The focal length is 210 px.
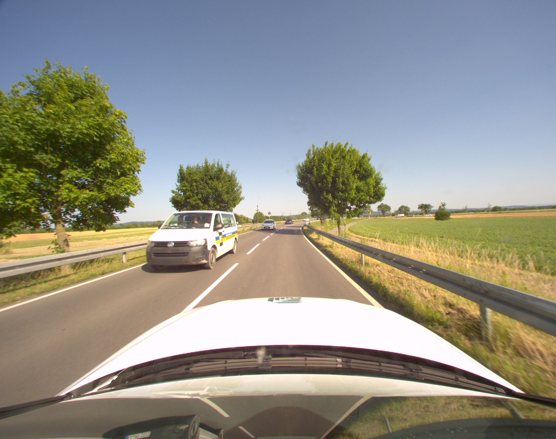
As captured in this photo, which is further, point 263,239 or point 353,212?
point 353,212

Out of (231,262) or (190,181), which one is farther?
(190,181)

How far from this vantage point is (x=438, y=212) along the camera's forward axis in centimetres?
7207

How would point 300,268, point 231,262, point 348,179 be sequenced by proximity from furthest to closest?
1. point 348,179
2. point 231,262
3. point 300,268

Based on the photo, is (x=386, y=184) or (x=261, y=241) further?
(x=386, y=184)

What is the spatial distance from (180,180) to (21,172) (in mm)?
16561

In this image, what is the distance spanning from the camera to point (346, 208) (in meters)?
22.3

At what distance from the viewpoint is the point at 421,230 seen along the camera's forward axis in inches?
1268

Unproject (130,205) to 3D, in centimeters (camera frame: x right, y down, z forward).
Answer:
(-683, -56, 941)

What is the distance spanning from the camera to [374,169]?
724 inches

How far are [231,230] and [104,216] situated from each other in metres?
6.29

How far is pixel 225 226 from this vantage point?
7979 mm

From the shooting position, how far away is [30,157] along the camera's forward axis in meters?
7.13

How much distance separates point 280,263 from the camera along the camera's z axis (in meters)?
7.11

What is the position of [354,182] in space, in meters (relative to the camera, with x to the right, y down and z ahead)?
(6.25, -3.08, 17.91)

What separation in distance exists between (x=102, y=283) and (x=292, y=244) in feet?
29.6

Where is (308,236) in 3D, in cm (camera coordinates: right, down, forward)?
(232, 153, 1781)

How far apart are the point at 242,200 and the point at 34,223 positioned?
57.5ft

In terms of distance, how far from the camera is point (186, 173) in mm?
22300

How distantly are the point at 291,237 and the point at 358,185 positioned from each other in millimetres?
7672

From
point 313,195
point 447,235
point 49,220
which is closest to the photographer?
point 49,220

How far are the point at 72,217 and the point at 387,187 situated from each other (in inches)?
938

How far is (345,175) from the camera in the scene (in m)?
17.2
